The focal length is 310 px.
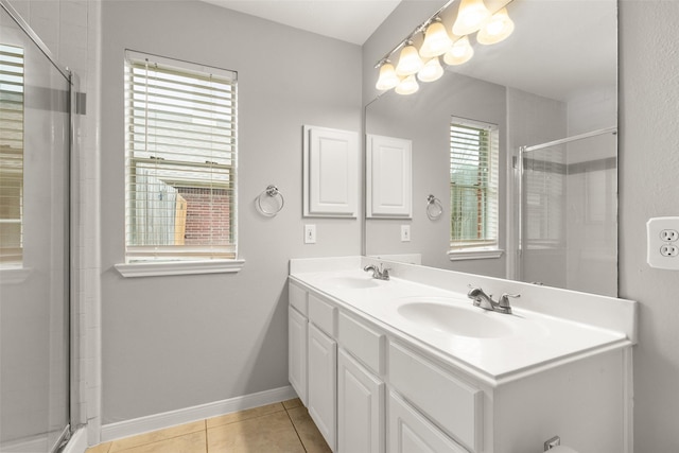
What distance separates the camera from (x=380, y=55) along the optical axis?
2.04m

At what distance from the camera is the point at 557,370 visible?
2.47 ft

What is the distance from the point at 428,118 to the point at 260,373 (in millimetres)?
1839

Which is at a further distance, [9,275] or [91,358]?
[91,358]

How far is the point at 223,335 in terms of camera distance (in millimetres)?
1873

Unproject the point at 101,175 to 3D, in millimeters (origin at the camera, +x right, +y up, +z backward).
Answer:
(-1246, 266, -1610)

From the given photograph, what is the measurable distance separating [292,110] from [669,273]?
192cm

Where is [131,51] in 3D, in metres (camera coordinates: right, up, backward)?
(-1.13, 0.95, -1.67)

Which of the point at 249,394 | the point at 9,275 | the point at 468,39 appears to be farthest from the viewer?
the point at 249,394

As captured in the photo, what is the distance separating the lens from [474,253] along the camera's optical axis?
1414 mm

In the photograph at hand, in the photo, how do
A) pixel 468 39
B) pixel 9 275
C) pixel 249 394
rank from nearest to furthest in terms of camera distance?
pixel 9 275
pixel 468 39
pixel 249 394

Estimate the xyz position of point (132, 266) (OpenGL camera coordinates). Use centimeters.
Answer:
(-111, -22, -165)

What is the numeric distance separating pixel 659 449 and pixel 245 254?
1.86m

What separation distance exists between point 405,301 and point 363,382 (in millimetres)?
371

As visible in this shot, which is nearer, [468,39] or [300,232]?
[468,39]

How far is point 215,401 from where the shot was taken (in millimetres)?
1851

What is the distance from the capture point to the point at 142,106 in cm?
170

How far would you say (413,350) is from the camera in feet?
2.95

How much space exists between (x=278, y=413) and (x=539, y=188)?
185cm

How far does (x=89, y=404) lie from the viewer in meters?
1.58

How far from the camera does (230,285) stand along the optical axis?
188 centimetres

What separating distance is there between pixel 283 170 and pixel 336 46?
3.25 feet

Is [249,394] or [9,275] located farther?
[249,394]
